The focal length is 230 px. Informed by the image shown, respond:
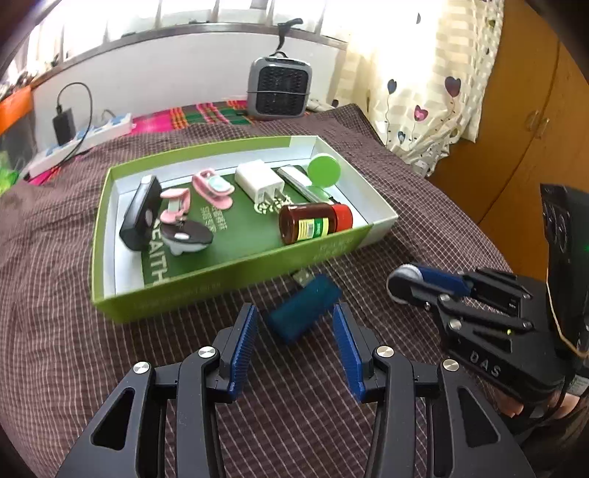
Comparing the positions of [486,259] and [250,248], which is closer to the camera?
[250,248]

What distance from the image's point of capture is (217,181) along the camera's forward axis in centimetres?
18.2

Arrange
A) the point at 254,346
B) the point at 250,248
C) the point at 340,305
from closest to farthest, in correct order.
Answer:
the point at 340,305
the point at 254,346
the point at 250,248

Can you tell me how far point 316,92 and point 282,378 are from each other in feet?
2.24

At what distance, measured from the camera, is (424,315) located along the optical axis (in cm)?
16.7

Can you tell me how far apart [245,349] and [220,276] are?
0.05m

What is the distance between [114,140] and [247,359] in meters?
0.35

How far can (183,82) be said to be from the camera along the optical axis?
38.7 centimetres

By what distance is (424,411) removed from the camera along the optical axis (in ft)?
0.36

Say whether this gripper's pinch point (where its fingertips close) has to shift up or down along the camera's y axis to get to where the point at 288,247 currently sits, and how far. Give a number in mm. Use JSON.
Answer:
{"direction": "up", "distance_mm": 36}

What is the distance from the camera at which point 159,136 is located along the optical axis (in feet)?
0.83

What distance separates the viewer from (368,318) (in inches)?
6.12

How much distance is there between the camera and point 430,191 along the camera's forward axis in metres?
0.31

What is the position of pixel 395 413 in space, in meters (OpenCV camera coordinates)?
(0.029, 0.046, 0.047)

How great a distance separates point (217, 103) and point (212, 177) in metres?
0.39

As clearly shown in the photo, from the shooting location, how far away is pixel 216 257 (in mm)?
161

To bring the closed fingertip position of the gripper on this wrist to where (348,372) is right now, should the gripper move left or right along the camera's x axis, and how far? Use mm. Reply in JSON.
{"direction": "right", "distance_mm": 23}

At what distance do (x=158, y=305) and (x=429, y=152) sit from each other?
0.95 meters

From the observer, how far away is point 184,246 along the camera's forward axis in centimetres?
13.7

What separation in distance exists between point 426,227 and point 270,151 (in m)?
0.20

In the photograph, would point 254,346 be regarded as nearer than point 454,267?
Yes

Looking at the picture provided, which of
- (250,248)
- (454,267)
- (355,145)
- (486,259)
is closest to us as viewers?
(250,248)

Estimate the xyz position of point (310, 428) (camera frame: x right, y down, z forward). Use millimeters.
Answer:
(10, 104, 101)

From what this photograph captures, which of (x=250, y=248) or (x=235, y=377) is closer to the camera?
(x=235, y=377)

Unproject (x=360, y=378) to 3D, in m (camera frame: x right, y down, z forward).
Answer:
(0.024, 0.046, 0.068)

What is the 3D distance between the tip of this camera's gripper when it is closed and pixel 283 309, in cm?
1.0

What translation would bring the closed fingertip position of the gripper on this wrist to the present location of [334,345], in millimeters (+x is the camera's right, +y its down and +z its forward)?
(27, 28, 9)
